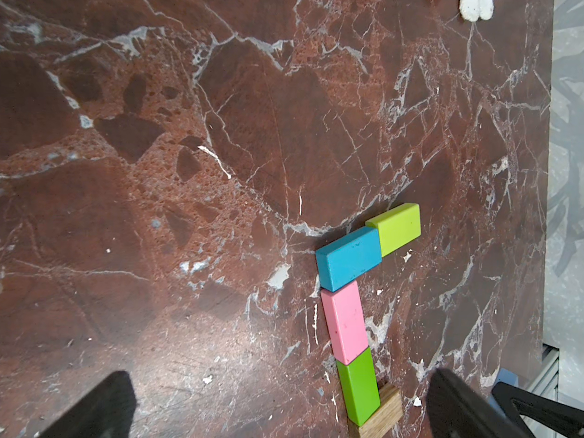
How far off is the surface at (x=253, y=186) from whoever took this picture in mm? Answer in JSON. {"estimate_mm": 210}
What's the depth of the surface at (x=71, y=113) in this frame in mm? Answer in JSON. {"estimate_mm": 147}
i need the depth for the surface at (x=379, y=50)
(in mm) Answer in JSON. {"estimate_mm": 271}
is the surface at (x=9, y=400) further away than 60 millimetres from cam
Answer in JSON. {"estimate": true}
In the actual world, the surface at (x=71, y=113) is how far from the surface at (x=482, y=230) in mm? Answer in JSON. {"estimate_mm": 451}
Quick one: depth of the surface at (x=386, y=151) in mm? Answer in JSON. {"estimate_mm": 289}
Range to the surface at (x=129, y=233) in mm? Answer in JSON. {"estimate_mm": 167}
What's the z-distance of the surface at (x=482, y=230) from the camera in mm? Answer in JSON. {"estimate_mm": 417}
